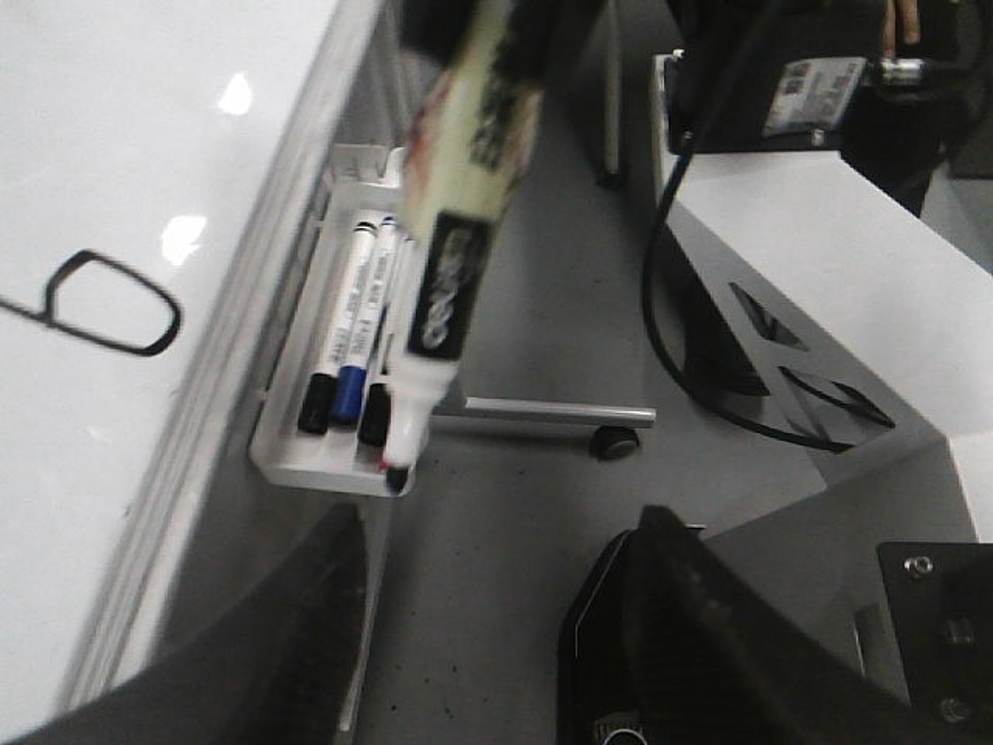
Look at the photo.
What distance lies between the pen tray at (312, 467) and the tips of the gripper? Roughly 310 mm.
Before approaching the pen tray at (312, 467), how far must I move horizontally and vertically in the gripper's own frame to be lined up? 94 mm to the left and 134 mm down.
